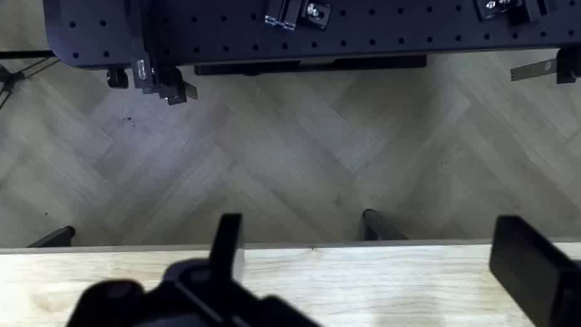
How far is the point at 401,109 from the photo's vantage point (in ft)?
4.237

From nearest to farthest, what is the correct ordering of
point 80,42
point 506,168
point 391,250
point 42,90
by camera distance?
point 80,42 < point 391,250 < point 42,90 < point 506,168

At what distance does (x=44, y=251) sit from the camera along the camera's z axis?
56.1 centimetres

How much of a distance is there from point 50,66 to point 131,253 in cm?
87.3

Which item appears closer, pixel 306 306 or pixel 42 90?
pixel 306 306

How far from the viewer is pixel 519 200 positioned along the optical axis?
4.403 feet

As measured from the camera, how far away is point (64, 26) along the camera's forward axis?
0.524 m

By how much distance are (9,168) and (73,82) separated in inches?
11.51

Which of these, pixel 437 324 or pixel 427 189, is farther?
pixel 427 189

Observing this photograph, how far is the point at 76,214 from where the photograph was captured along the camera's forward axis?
4.153 ft

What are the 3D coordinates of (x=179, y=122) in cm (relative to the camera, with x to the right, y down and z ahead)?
(-30.1, -11.1, 125.8)

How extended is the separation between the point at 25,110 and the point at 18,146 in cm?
9.9

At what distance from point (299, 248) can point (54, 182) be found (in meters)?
0.943

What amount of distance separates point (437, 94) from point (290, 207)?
20.20 inches

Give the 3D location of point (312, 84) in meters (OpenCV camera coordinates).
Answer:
(0.059, -0.215, 1.270)

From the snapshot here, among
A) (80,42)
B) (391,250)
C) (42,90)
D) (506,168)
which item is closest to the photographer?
(80,42)

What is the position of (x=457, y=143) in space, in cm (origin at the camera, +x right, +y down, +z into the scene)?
(46.9, -5.5, 131.2)

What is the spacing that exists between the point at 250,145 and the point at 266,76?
19.0 centimetres

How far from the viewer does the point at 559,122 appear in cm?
133.0

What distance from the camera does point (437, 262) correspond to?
0.589 m

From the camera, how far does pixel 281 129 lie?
127.7 cm

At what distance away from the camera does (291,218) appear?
130.3cm

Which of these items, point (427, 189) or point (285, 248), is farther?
point (427, 189)
